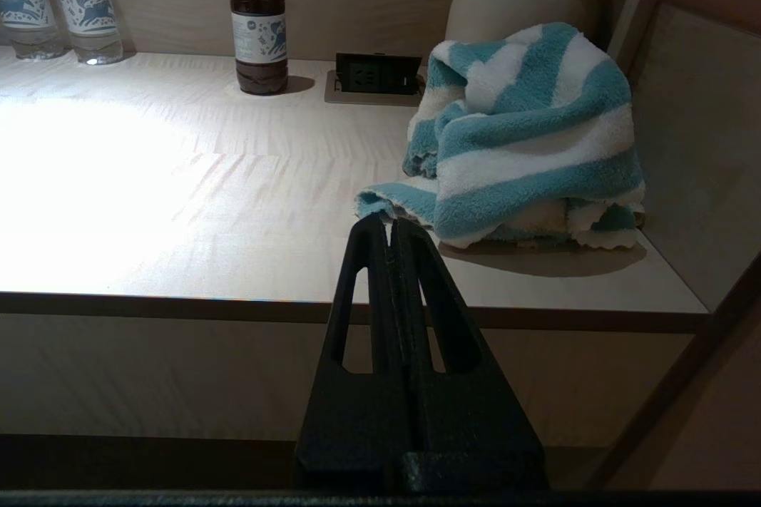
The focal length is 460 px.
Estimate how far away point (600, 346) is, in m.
0.323
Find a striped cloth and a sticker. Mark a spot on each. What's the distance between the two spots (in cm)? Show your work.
Striped cloth: pixel (523, 170), depth: about 30.1 cm
Sticker: pixel (259, 31), depth: about 53.1 cm
Gap in the image plane: about 29.9 cm
Depth gap = 53.1 - 30.1 = 23.0 cm
Total distance = sqrt(gap in the image plane^2 + depth gap^2) = sqrt(29.9^2 + 23.0^2) = 37.7 cm
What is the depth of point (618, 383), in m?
0.350
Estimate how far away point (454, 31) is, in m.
0.447
